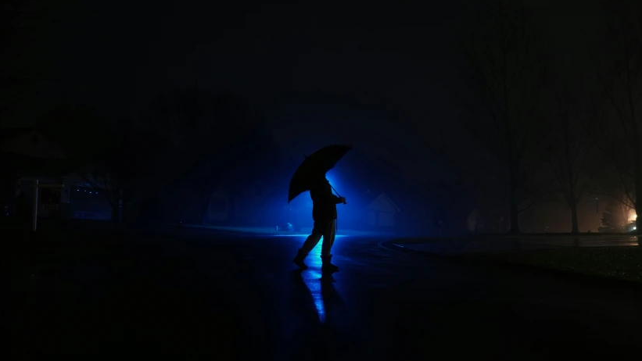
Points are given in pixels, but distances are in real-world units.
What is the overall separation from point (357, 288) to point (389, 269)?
366 cm

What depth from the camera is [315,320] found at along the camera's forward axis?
6617 mm

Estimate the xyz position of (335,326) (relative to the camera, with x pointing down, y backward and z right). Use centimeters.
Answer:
(159, -634, 15)

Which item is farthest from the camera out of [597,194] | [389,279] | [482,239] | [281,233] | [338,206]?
[338,206]

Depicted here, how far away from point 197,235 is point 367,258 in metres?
17.8

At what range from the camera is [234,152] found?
5232 centimetres

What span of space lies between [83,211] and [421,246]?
4117cm

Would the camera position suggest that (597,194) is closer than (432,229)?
Yes

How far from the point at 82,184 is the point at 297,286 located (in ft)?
153

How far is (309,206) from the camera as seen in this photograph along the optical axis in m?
67.6

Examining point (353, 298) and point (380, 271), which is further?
point (380, 271)

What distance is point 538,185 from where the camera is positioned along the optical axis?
5393 centimetres

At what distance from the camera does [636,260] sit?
14808 millimetres

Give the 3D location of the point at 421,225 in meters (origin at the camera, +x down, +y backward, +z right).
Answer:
(5.88, -76.11, 13.10)

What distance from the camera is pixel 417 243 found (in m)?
25.4

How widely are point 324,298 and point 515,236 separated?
31256 mm

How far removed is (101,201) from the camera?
57323 millimetres

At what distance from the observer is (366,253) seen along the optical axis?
60.3 feet

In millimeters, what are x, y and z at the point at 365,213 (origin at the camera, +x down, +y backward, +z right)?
(4424, -77403, 5933)

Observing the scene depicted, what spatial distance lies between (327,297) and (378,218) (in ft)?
231

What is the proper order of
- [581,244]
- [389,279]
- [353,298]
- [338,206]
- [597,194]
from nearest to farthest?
1. [353,298]
2. [389,279]
3. [581,244]
4. [597,194]
5. [338,206]

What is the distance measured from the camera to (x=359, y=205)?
78.4 m
